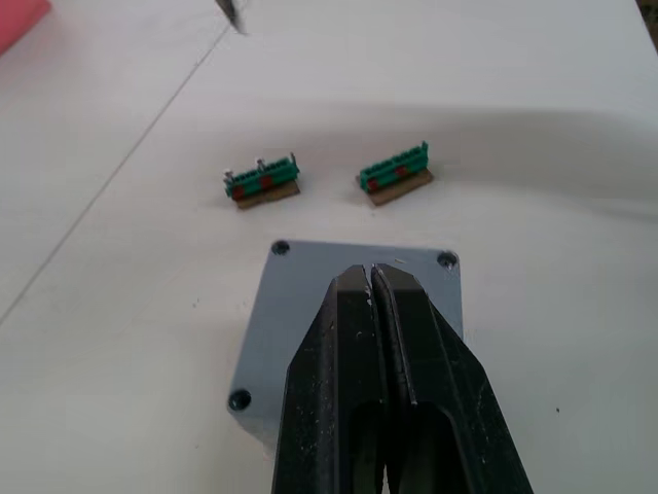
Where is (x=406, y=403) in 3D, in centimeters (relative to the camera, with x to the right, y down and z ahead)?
(1.1, 2.3, 5.9)

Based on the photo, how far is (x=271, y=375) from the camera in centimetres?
13.3

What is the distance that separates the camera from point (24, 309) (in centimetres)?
23.0

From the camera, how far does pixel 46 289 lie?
237mm

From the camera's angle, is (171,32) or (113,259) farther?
(171,32)

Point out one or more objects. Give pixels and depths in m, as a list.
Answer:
- lid (296,319): 0.144 m

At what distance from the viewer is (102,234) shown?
0.853 feet

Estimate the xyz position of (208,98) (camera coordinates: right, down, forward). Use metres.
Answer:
(-0.103, -0.124, 0.346)

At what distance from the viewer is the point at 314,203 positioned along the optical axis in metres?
0.262

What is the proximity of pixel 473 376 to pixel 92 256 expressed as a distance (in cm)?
25.2

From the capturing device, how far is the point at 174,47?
1.320 ft

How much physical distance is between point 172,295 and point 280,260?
97mm

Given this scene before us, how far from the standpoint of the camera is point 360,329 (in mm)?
68

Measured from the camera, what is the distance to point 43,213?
277mm

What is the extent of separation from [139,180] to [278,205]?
0.352 ft

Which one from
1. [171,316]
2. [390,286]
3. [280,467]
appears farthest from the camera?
[171,316]

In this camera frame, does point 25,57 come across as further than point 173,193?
Yes

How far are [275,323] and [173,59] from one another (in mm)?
345
